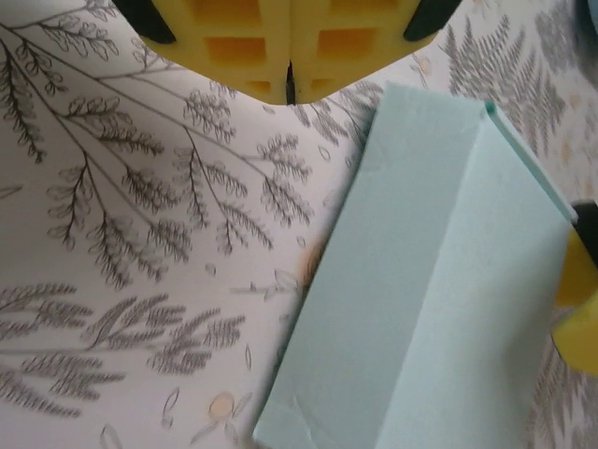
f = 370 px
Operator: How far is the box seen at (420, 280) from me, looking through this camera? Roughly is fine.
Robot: 0.12 metres.
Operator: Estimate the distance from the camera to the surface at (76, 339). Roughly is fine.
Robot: 0.10 metres.
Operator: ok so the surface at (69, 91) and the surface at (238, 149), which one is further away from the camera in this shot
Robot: The surface at (238, 149).
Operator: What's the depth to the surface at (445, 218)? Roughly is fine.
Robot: 0.13 metres.
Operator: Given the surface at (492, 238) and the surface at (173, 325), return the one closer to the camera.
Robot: The surface at (173, 325).
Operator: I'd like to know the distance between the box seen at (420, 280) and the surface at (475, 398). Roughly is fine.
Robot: 0.06 metres.
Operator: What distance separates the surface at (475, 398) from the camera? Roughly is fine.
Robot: 0.14 metres.
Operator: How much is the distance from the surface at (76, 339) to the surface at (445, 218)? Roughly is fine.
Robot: 0.12 metres.
